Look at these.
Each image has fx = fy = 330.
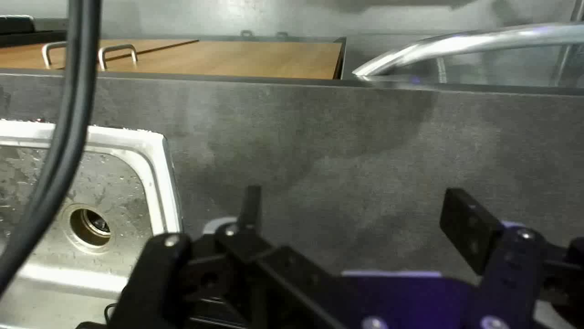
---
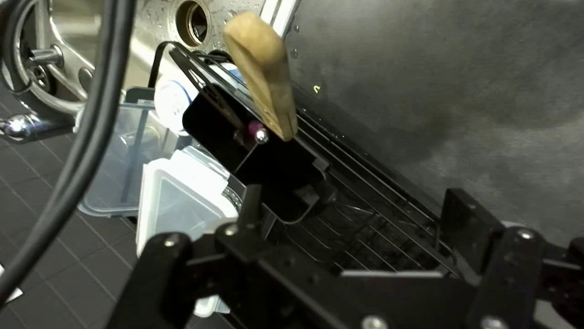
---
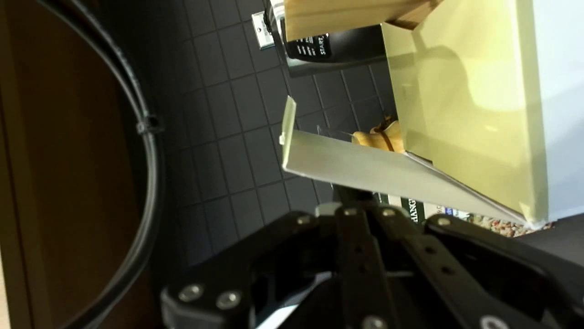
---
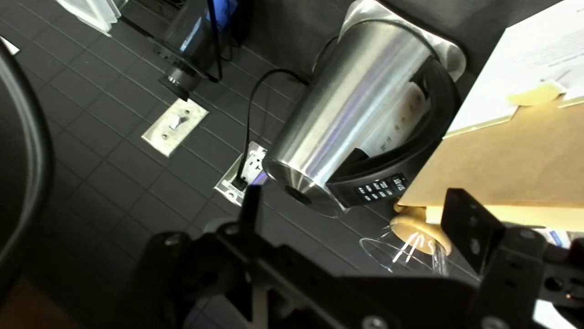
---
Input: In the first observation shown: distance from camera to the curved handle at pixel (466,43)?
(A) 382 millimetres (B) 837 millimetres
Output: A
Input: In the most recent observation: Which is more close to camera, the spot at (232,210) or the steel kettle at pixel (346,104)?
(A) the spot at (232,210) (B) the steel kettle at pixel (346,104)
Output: B
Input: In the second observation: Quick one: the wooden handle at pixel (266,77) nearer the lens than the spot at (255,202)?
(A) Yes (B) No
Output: B
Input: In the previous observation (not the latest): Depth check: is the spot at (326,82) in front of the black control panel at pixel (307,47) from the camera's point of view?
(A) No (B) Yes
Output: A
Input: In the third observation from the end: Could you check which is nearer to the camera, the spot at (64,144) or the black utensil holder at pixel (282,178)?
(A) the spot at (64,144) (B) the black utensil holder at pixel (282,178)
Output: B
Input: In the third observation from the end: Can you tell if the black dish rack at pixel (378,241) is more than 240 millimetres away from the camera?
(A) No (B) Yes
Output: B
